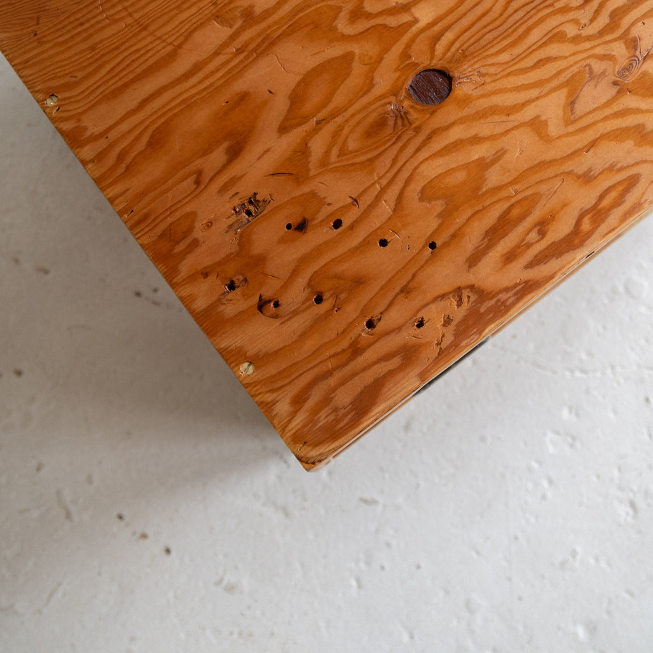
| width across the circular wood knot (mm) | 25 |
